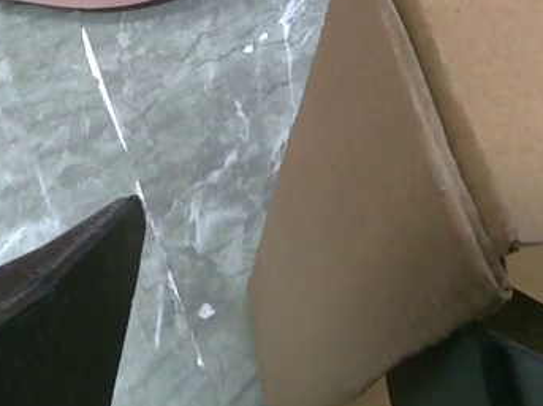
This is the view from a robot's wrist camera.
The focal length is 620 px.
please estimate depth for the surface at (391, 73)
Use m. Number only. 0.088
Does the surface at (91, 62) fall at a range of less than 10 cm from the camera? no
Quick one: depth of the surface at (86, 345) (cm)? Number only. 11.2
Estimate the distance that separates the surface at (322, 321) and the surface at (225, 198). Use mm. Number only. 123
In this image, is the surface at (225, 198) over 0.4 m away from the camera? no
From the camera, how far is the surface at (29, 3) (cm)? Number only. 27.5
